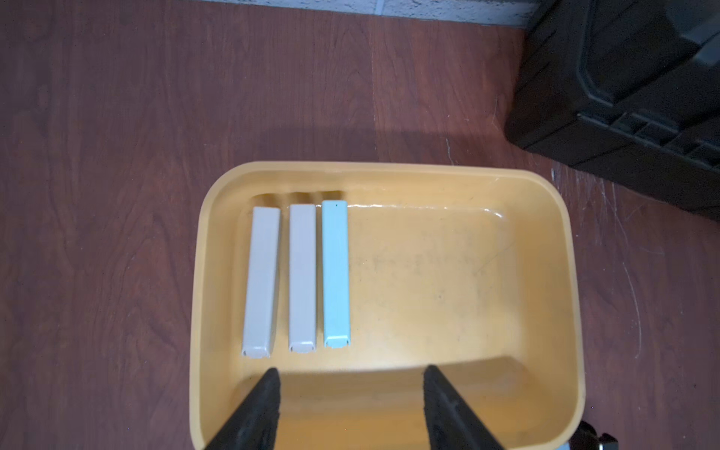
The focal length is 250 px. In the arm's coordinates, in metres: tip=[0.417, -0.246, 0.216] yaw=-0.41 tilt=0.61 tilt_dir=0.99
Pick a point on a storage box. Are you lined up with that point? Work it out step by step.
Storage box: at (561, 272)
Where the gripper would land if lowered straight down: (337, 303)
Gap right in the picture ≈ 0.228 m
Gap up in the picture ≈ 0.027 m
Picture right, in the arm's axes = (cos(yaw), sin(yaw)) = (cos(-0.41), sin(-0.41)) = (0.917, -0.399)
Picture up, in the arm's axes = (-sin(yaw), cos(yaw)) = (0.399, 0.917)
Move = gap right · picture right + gap up · picture up = 0.228 · (0.917, -0.399) + 0.027 · (0.399, 0.917) = (0.220, -0.066) m
New position = tip + move = (0.417, -0.246) + (0.220, -0.066) = (0.637, -0.312) m
Distance to move = √(0.220² + (-0.066)²) = 0.230 m
Lined up (within 0.02 m)? 0.230 ≥ 0.02, so no
